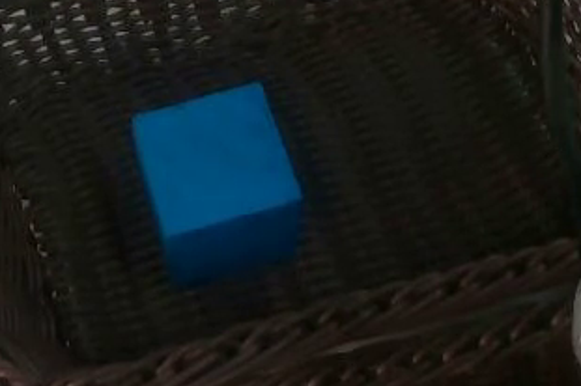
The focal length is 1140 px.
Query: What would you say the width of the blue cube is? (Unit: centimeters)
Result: 4.9
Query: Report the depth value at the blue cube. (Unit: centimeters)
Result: 39.6
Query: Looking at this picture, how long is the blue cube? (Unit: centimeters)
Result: 7.0
